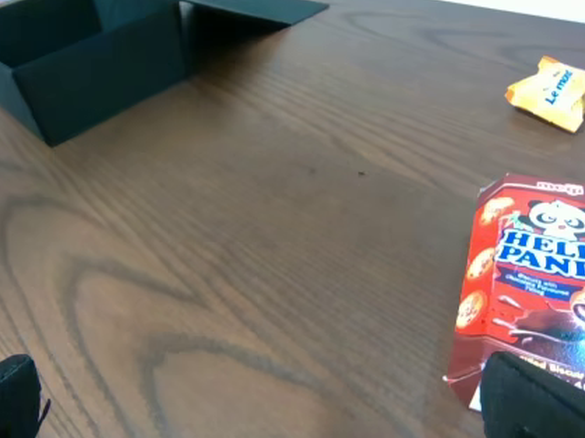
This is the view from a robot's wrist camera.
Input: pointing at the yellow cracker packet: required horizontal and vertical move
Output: Roughly 24.6 centimeters to the right and 1.4 centimeters up.
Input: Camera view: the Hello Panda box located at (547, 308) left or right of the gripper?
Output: right
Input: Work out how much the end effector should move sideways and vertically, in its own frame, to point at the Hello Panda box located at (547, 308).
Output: The alignment correction needed for the Hello Panda box located at (547, 308) in the gripper's own frame is 13.5 centimeters to the right and 5.0 centimeters down.
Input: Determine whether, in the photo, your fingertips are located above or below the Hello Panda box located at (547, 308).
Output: In the photo, the fingertips are below the Hello Panda box located at (547, 308).
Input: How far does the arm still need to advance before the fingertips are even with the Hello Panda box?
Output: I'd say 10.1 centimeters.
